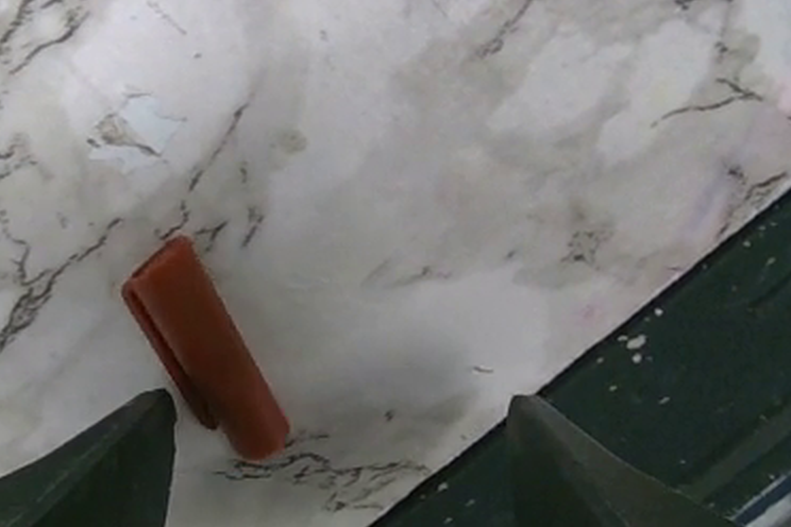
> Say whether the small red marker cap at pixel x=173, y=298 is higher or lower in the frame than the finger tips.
Higher.
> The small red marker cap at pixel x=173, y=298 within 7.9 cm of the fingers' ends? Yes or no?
Yes.
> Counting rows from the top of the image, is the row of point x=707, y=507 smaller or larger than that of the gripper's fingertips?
Larger.
